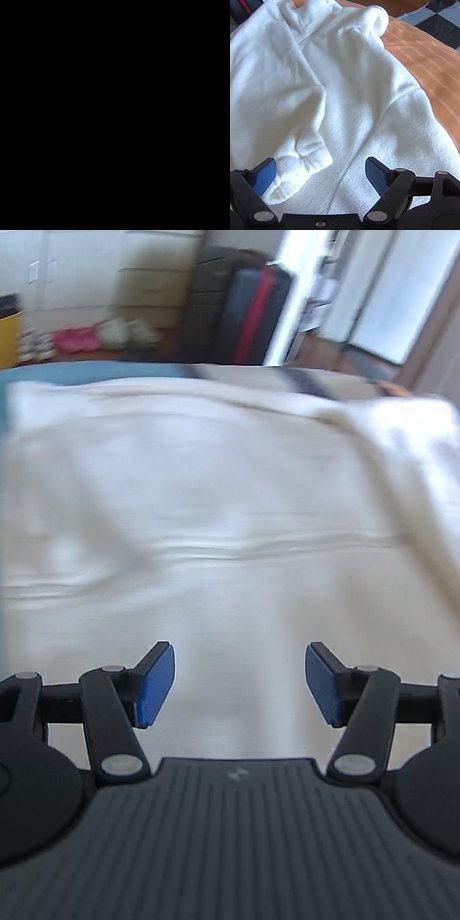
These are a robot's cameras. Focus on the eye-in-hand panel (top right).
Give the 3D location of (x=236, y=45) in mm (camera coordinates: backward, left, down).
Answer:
(-384, 252, -168)

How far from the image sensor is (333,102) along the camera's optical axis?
25.1 cm

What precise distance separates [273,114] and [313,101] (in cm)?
6.7

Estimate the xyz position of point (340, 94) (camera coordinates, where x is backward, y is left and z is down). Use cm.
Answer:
(-25.4, 0.6, -2.6)

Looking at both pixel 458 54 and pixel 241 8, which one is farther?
pixel 241 8

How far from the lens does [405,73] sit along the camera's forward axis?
0.212m

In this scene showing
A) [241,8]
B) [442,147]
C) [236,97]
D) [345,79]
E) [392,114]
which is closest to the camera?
[442,147]

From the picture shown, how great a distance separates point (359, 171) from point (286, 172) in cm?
8.3

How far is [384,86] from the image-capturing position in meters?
0.218

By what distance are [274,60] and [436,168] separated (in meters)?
0.318

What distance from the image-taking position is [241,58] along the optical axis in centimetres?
36.3

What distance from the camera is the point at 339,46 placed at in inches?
11.19

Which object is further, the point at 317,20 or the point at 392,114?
the point at 317,20

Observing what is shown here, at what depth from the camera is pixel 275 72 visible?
32.1cm

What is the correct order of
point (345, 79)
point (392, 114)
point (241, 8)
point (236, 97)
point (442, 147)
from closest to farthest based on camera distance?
point (442, 147)
point (392, 114)
point (345, 79)
point (236, 97)
point (241, 8)

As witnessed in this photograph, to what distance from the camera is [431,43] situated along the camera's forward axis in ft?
1.034

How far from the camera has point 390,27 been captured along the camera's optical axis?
351 mm

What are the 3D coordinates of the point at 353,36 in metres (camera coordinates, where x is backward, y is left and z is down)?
(-0.263, -0.015, -0.113)

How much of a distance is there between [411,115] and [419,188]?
114 mm

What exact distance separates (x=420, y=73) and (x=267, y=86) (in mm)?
250

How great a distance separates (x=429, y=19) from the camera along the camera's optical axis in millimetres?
939

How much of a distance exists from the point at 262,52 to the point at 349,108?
0.799 feet

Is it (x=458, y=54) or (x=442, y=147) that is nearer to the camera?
(x=442, y=147)
